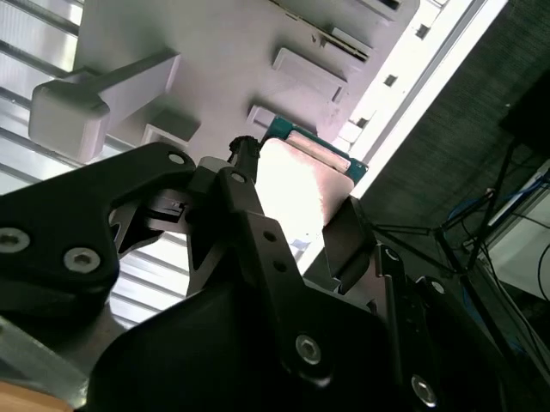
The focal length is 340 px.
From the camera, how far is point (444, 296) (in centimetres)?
10.9

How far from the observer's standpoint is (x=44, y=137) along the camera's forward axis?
0.502 ft

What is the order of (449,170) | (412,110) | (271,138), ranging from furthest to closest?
1. (449,170)
2. (412,110)
3. (271,138)

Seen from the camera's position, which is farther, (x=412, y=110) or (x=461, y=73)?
(x=461, y=73)

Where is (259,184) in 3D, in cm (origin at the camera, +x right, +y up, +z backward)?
(-0.6, 0.8, -14.4)

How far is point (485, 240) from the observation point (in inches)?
47.89

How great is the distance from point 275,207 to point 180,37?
0.591 feet

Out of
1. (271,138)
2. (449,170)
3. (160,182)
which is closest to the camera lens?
(160,182)

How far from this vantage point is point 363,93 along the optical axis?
0.886ft

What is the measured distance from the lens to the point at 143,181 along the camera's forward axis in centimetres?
9.2

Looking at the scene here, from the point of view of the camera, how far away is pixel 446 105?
3.574 feet

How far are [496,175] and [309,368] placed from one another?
1401 millimetres

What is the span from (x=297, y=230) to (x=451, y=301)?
7.0 centimetres

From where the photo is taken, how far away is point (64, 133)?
0.496ft

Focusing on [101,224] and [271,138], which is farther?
[271,138]

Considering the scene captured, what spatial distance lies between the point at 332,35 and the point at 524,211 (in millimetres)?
1207

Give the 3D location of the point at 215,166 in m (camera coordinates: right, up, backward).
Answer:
(-0.021, 0.013, -0.122)

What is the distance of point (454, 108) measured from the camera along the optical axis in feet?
3.593

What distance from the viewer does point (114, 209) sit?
8.2 centimetres

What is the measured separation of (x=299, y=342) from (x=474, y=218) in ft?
4.461

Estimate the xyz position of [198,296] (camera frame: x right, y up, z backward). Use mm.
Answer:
(-17, -21, -76)

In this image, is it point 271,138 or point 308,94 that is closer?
point 271,138

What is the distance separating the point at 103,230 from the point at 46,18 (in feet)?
0.913
